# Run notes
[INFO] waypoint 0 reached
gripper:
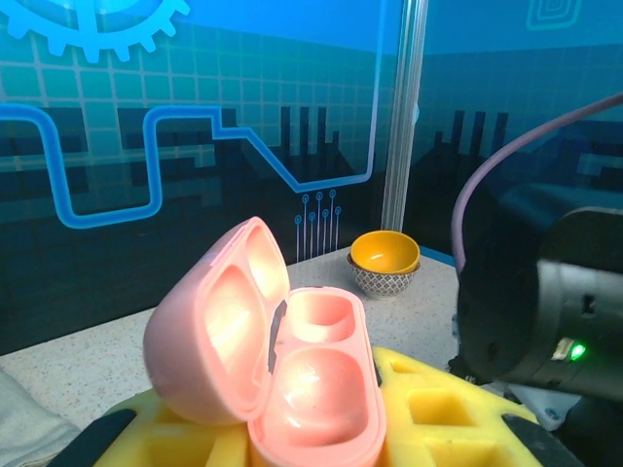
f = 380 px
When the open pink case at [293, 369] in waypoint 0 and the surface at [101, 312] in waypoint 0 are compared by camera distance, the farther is the surface at [101, 312] in waypoint 0.
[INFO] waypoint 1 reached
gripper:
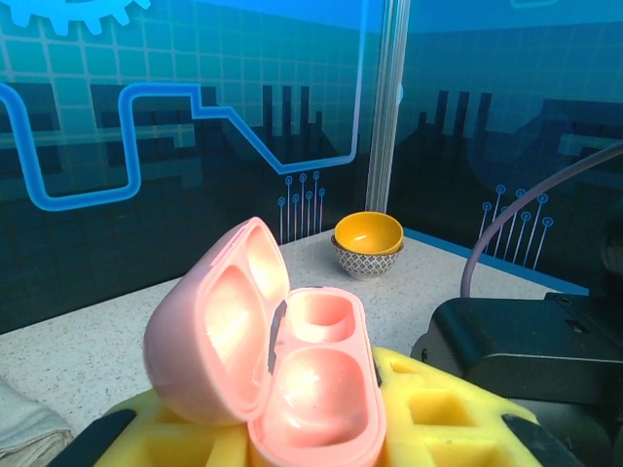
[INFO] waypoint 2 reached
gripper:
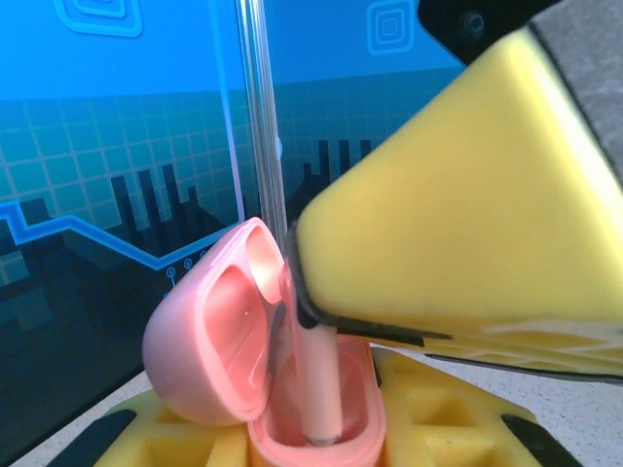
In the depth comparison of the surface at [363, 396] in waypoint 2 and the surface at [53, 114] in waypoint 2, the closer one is the surface at [363, 396] in waypoint 2.
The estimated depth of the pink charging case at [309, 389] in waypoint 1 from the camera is 67 millimeters.
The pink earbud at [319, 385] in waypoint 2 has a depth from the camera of 57 millimeters.
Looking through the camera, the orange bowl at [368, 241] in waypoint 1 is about 658 millimeters away.
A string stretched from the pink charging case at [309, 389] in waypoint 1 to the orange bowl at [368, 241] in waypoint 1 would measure 599 millimeters.
